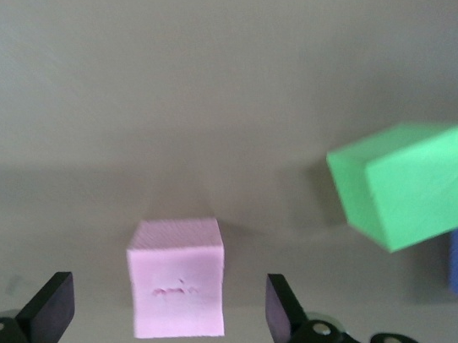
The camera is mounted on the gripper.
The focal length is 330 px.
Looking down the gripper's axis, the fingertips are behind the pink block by 4 centimetres.
